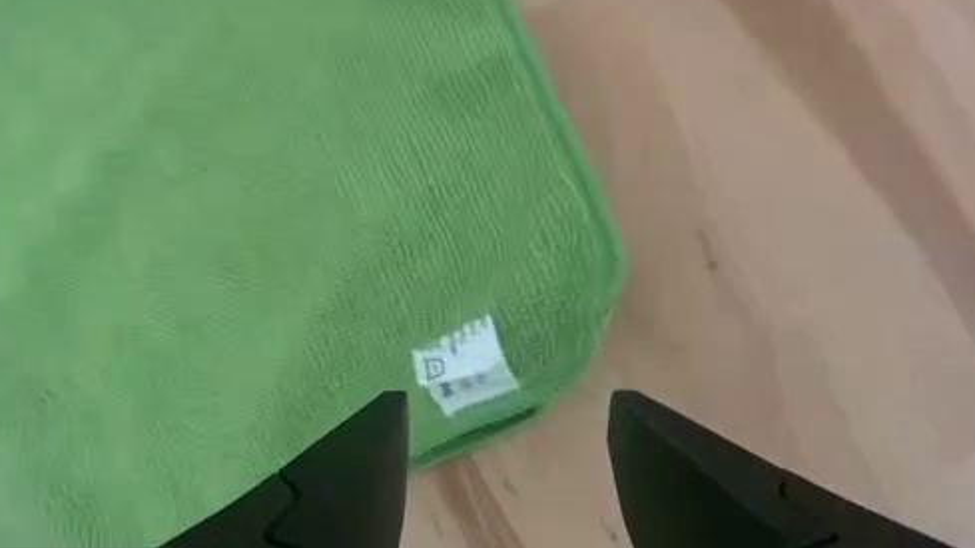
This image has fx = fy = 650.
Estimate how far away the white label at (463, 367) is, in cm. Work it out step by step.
True size ≈ 2.4 cm
Endpoints: (420, 385), (503, 351)
Size in the image = √((503 − 420)² + (385 − 351)²) = 90 px
Distance from the camera = focal length × true size / size in the image = 650 × 2.4 / 90 = 17.3 cm
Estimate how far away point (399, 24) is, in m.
0.185
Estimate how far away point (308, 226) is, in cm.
18.5
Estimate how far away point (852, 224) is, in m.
0.168
